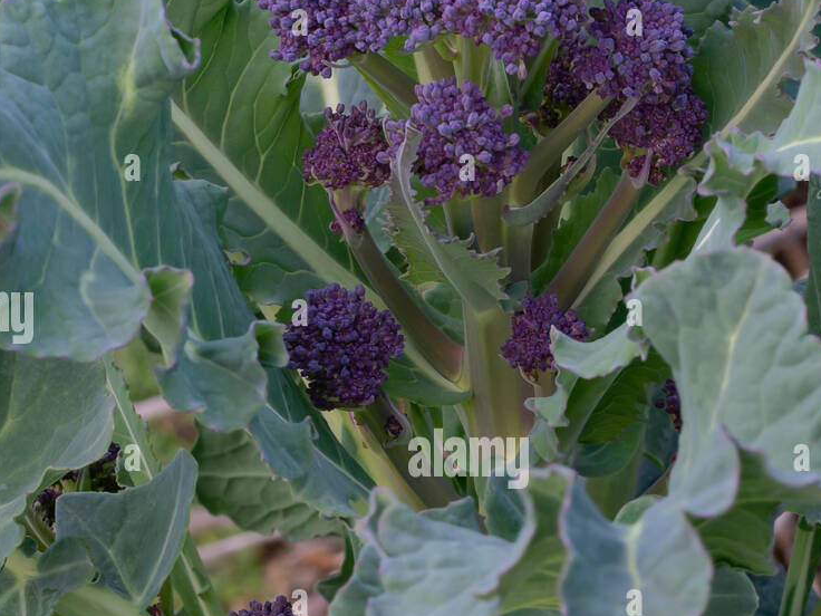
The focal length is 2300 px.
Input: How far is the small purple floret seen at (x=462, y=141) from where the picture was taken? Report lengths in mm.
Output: Depth: 558 mm.
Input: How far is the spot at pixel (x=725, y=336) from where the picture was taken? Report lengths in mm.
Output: Depth: 483 mm.
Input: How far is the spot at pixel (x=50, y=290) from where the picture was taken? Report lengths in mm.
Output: Depth: 520 mm.
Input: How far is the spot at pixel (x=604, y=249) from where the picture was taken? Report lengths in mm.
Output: Depth: 626 mm.
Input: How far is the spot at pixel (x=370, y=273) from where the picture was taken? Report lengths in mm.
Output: Depth: 623 mm.
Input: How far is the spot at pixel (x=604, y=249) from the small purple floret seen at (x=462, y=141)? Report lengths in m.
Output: I get 0.081 m.
